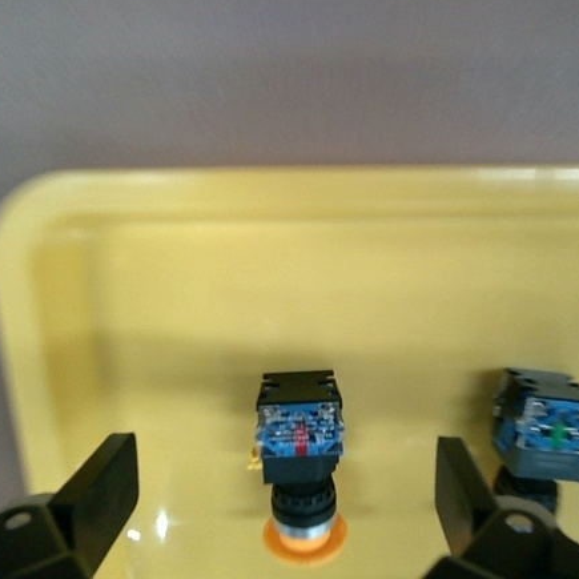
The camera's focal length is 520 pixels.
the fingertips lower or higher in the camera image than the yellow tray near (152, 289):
lower
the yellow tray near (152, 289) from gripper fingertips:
9.8 centimetres
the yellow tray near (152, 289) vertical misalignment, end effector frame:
up by 4.1 centimetres
